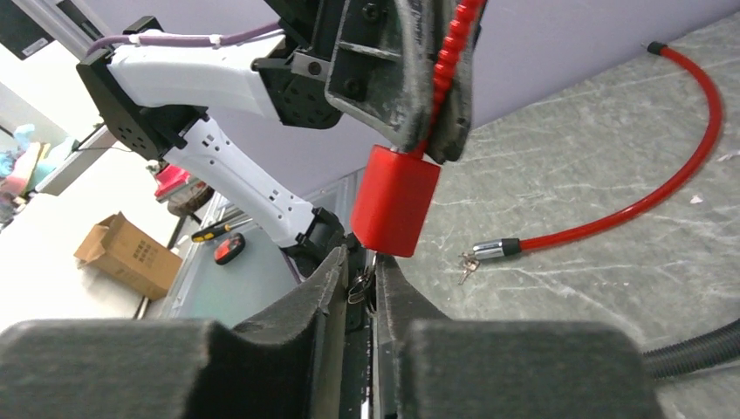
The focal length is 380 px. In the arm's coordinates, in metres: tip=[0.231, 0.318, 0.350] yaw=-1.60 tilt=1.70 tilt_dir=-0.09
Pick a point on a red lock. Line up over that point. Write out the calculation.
Red lock: at (399, 181)
Where the gripper would land: below the image
Offset right in the image ≈ 0.032 m
Offset up in the image ≈ -0.010 m (measured parallel to the ground, though from here the point appears above the landing spot)
Image right, in the arm's axes = (cos(yaw), sin(yaw)) = (cos(-1.60), sin(-1.60)) = (-0.029, -1.000)
Image up, in the arm's axes = (-sin(yaw), cos(yaw)) = (1.000, -0.029)
Move = offset right × image right + offset up × image up = 0.032 × (-0.029, -1.000) + (-0.010) × (1.000, -0.029) = (-0.011, -0.032) m
New position = tip + move = (0.231, 0.318) + (-0.011, -0.032) = (0.220, 0.286) m
Distance to move = √((-0.011)² + (-0.032)²) = 0.034 m
Lined up already (within 0.02 m)? 0.034 ≥ 0.02, so no
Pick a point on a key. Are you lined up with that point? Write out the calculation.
Key: at (471, 262)
Where the gripper would land: below the image
Offset right in the image ≈ -0.022 m
Offset up in the image ≈ 0.254 m
Image right, in the arm's axes = (cos(yaw), sin(yaw)) = (cos(-1.60), sin(-1.60)) = (-0.029, -1.000)
Image up, in the arm's axes = (-sin(yaw), cos(yaw)) = (1.000, -0.029)
Move = offset right × image right + offset up × image up = -0.022 × (-0.029, -1.000) + 0.254 × (1.000, -0.029) = (0.255, 0.015) m
New position = tip + move = (0.231, 0.318) + (0.255, 0.015) = (0.486, 0.333) m
Distance to move = √(0.255² + 0.015²) = 0.255 m
Lined up (within 0.02 m)? 0.255 ≥ 0.02, so no
